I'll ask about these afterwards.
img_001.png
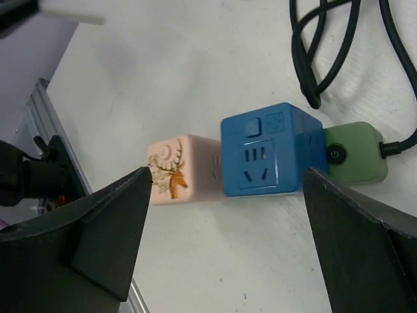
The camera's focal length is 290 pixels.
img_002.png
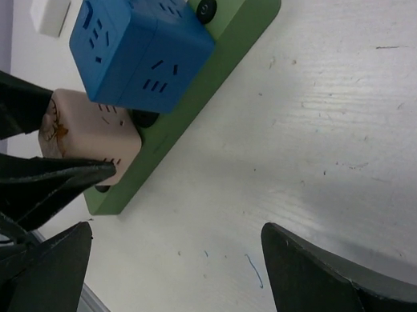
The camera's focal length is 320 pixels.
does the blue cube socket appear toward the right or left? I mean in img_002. left
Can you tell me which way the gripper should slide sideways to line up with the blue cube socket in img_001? right
